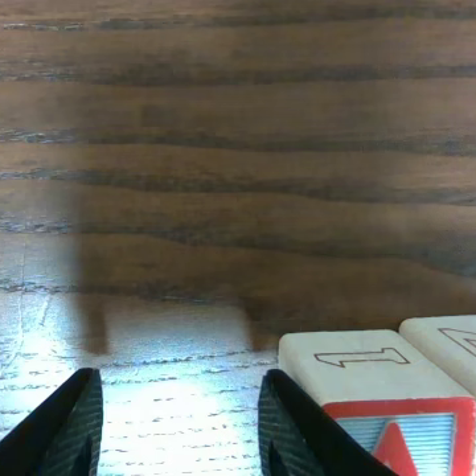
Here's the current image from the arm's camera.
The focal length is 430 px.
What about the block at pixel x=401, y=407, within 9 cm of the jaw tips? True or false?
True.
